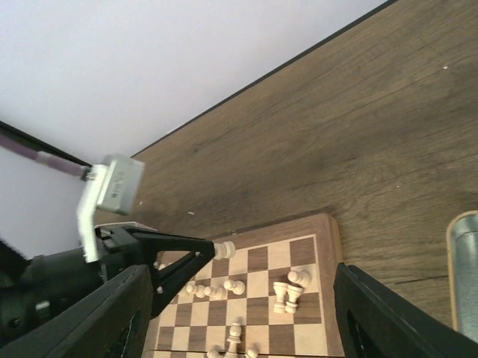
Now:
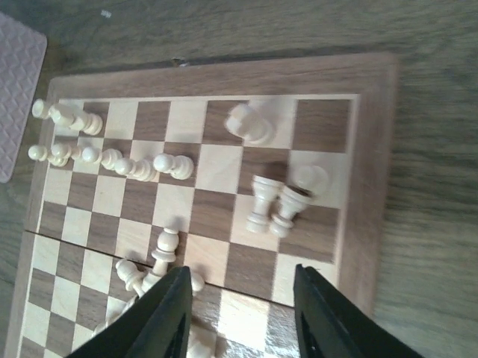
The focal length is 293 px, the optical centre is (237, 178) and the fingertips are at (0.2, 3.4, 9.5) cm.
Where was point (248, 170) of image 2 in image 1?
[271, 281]
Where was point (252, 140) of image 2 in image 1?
[272, 266]
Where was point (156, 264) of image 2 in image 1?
[230, 345]
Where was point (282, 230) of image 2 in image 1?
[292, 309]
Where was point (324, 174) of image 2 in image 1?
[307, 275]
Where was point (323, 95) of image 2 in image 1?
[300, 237]
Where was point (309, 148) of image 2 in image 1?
[299, 264]
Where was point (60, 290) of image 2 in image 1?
out of view
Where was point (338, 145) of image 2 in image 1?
[312, 260]
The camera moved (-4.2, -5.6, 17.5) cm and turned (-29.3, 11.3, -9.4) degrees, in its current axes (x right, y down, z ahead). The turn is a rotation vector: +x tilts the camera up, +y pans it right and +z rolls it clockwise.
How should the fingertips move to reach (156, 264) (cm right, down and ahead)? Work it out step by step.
In image 1: (230, 345)
Lens distortion: small
Without the rotation = (230, 345) rotated by (29.3, -11.3, 9.4) degrees = (162, 175)
Shift in y = 175 - 264 = -89 px
Pixels from centre = 175 - 178 = -3 px
Depth = (focal length * move down - pixels from centre * move ahead) / shift = (293 * (-5.6) - (-3) * 17.5) / (-89) = (-1640.8 - (-52.5)) / (-89) = -1588.3 / (-89) = 17.8 cm
Right of the camera = (x - centre x) * depth / focal length = (156 - 237) * 17.8 / 293 = -4.9 cm
Down from the camera = (y - centre y) * depth / focal length = (264 - 178) * 17.8 / 293 = 5.2 cm
From the fingertips = (right, down, depth) - fingertips = (-4.9, 5.2, 17.8) - (0.2, 3.4, 9.5) = (-5.1, 1.8, 8.3) cm
Between the fingers? no
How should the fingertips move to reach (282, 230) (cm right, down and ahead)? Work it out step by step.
In image 1: (292, 309)
Lens distortion: small
Without the rotation = (292, 309) rotated by (29.3, -11.3, 9.4) degrees = (222, 153)
Shift in y = 153 - 230 = -77 px
Pixels from centre = 153 - 178 = -25 px
Depth = (focal length * move down - pixels from centre * move ahead) / shift = (293 * (-5.6) - (-25) * 17.5) / (-77) = (-1640.8 - (-437.5)) / (-77) = -1203.3 / (-77) = 15.6 cm
Right of the camera = (x - centre x) * depth / focal length = (282 - 237) * 15.6 / 293 = 2.4 cm
Down from the camera = (y - centre y) * depth / focal length = (230 - 178) * 15.6 / 293 = 2.8 cm
From the fingertips = (right, down, depth) - fingertips = (2.4, 2.8, 15.6) - (0.2, 3.4, 9.5) = (2.2, -0.6, 6.1) cm
Between the fingers? no
